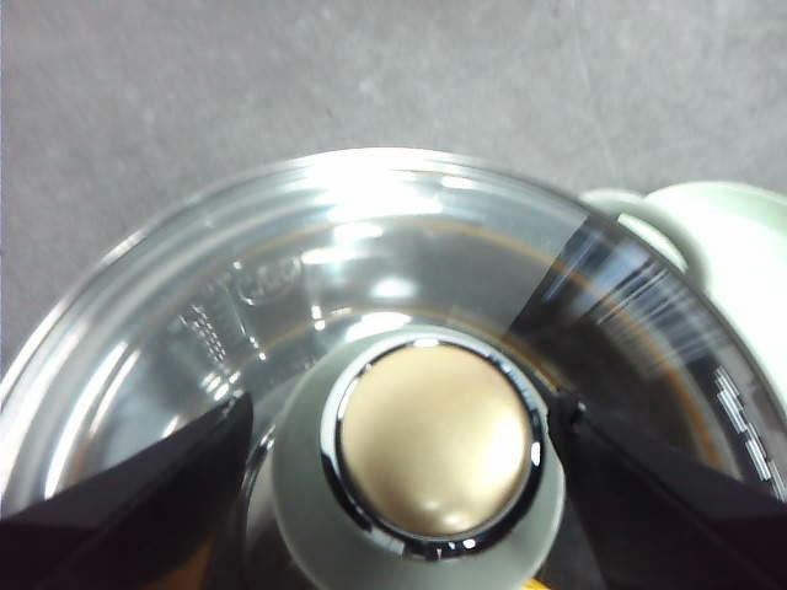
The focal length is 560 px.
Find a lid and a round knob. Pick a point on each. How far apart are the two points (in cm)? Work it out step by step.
Lid: pixel (312, 255), depth: about 22.0 cm
Round knob: pixel (435, 433), depth: about 11.4 cm
Offset in the image plane: about 6.1 cm
Depth offset = 22.0 - 11.4 = 10.6 cm
Distance = sqrt(offset in the image plane^2 + depth offset^2) = sqrt(6.1^2 + 10.6^2) = 12.2 cm
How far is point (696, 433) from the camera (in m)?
0.194
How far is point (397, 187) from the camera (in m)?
0.221
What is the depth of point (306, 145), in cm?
39.0
